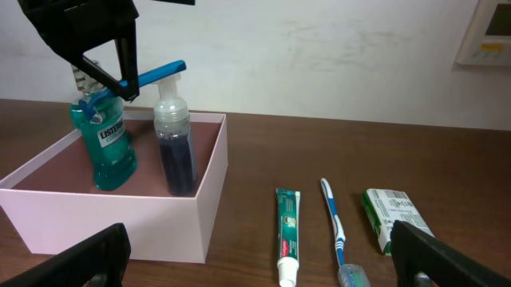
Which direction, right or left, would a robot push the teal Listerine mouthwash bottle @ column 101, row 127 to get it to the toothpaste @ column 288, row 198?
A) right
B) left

A)

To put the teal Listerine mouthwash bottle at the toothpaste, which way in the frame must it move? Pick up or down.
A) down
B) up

A)

